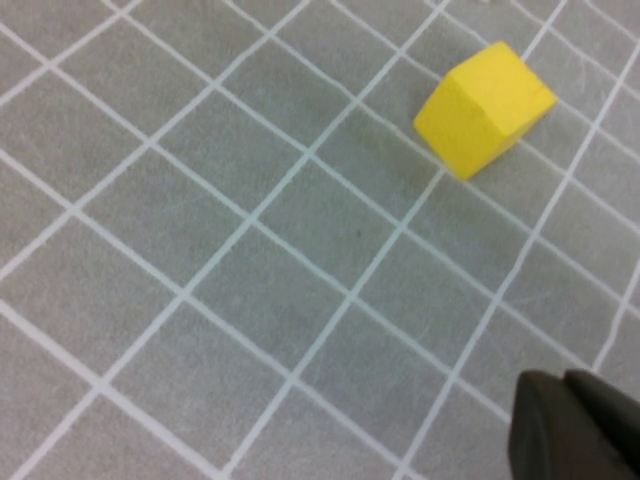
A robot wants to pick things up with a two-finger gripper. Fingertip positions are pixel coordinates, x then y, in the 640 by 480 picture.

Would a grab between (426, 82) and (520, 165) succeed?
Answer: Yes

